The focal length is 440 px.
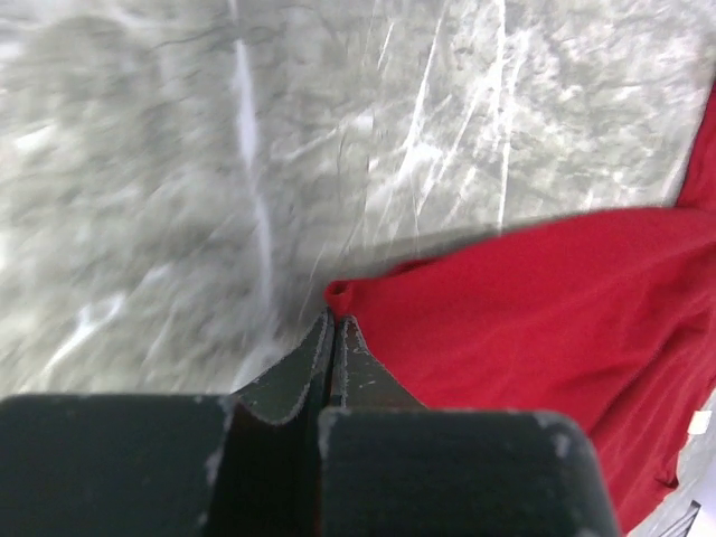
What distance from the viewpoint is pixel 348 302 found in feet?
0.534

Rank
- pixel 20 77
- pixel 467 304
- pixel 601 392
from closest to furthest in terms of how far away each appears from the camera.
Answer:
pixel 20 77 → pixel 467 304 → pixel 601 392

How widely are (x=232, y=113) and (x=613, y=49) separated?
0.173 metres

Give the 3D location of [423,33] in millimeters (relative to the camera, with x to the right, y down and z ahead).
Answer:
(22, -78, 143)

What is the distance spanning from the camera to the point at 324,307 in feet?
0.537

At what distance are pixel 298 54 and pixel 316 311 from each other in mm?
86

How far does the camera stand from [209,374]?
0.491 ft

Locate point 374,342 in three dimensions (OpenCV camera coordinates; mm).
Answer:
(7, 29, 181)

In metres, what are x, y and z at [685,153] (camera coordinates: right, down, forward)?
(0.195, -0.070, 0.256)

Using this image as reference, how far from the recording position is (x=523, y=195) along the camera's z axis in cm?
19.7

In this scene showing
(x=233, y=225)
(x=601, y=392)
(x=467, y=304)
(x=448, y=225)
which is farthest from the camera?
(x=601, y=392)

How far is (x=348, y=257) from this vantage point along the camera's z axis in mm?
161

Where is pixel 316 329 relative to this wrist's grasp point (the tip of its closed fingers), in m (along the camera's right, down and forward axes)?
(-0.006, -0.001, -0.024)

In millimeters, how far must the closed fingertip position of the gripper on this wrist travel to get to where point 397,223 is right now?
45

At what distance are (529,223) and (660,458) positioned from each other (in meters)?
0.397

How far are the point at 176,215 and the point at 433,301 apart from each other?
0.112 metres

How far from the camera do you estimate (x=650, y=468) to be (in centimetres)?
43.9

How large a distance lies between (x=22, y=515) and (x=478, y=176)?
0.575 feet

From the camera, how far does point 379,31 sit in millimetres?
136

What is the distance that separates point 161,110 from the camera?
114 millimetres

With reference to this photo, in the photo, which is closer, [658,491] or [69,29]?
[69,29]

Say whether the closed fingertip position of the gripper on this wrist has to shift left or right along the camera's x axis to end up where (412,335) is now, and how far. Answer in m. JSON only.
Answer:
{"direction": "right", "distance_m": 0.030}

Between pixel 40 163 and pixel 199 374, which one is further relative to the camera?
pixel 199 374

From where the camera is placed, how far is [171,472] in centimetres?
3.0

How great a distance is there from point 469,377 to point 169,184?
0.166 metres

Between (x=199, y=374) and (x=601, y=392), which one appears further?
(x=601, y=392)

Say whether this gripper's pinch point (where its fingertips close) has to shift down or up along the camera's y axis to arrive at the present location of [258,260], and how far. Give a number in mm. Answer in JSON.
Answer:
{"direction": "up", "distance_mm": 21}
